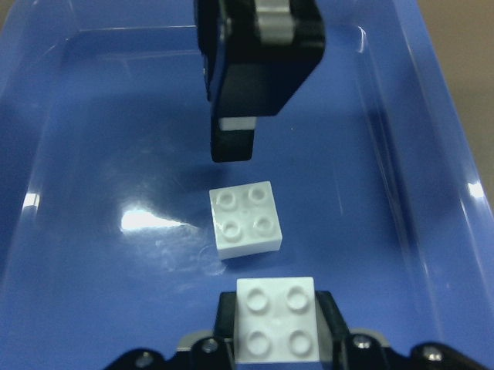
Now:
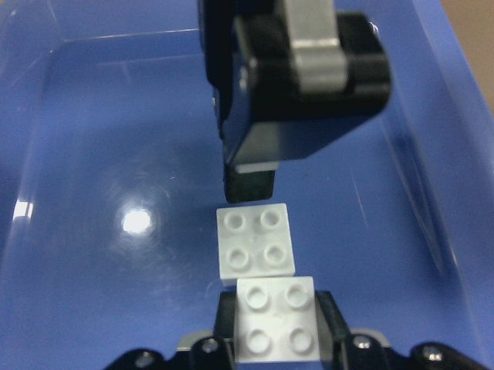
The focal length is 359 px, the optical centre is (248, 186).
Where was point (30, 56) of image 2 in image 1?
[47, 44]
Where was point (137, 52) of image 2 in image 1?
[144, 45]
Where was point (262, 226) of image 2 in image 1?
[251, 201]
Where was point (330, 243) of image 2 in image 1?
[310, 217]
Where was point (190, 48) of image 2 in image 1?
[192, 44]
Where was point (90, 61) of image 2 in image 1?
[101, 51]
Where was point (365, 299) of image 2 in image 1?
[337, 264]
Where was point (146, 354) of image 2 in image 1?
on the gripper
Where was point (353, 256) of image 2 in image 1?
[329, 228]
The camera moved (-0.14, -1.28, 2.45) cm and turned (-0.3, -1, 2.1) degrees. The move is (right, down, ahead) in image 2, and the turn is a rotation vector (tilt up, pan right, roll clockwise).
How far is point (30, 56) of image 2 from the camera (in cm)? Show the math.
In image 1: (47, 44)
Lens distortion: small
Corrected for the turn = (47, 44) rotated by (0.3, 1, -2.1) degrees = (50, 51)
Parallax in x = 50 - 30 = 20 px
Pixels from centre = 50 - 248 = -198 px
Depth = (focal length * move right - pixels from centre * move ahead) / parallax = (359 * (-0.14) - (-198) * 2.45) / 20 = (-50.26 - (-485.1)) / 20 = 434.84 / 20 = 21.7 cm
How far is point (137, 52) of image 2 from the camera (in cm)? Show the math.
In image 1: (144, 45)
Lens distortion: small
Corrected for the turn = (144, 45) rotated by (0.3, 1, -2.1) degrees = (145, 47)
Parallax in x = 145 - 137 = 8 px, too small to triangulate
Depth by eye: about 23.1 cm
